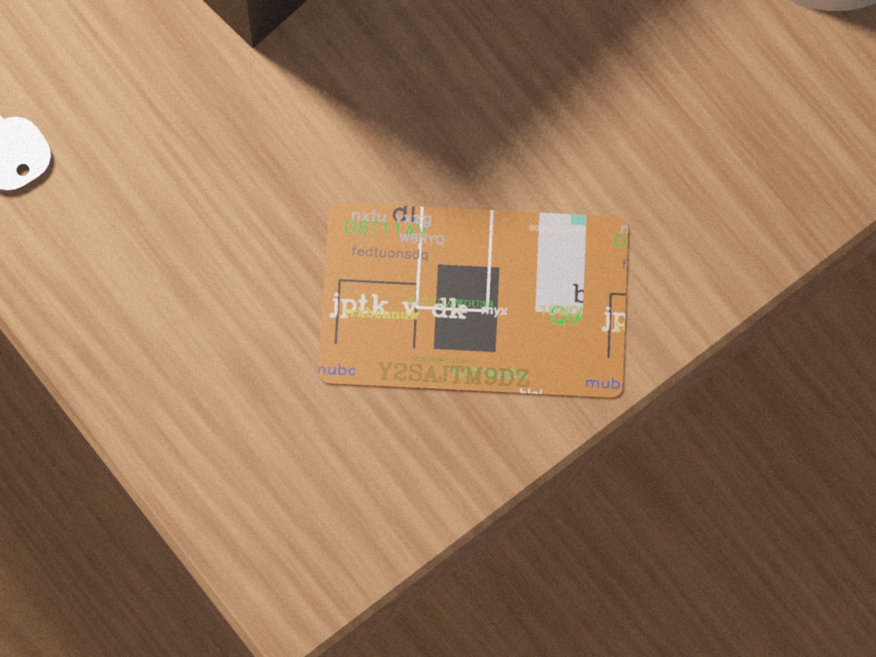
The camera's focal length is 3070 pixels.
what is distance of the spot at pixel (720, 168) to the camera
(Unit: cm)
88.6
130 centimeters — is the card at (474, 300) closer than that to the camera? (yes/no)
Yes
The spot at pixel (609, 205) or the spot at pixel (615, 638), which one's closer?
spot at pixel (609, 205)
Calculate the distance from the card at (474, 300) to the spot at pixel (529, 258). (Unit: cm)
2.0
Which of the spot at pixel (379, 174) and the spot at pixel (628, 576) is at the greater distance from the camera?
spot at pixel (628, 576)
